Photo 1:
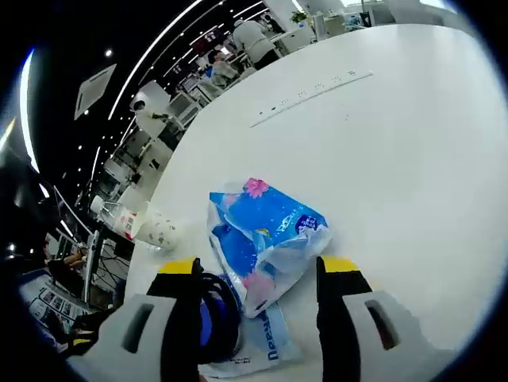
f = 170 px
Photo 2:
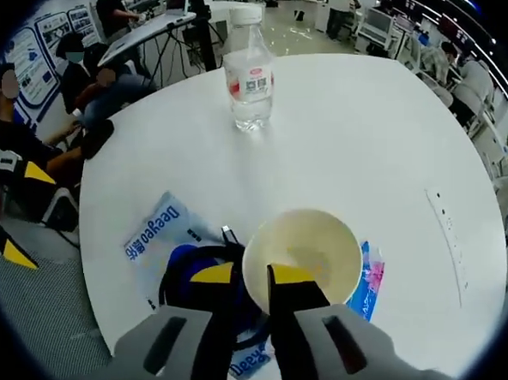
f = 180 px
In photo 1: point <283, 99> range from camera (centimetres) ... 33.5
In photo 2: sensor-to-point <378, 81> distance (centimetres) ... 33.6
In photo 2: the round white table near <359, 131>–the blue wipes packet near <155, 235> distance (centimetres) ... 32.9
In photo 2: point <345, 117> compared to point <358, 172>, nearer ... point <358, 172>
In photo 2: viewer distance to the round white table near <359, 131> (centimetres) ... 25.2
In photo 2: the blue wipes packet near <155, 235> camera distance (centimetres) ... 17.8
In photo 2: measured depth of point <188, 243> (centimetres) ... 17.9
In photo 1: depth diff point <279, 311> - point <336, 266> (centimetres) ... 2.3
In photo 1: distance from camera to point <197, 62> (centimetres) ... 246.5
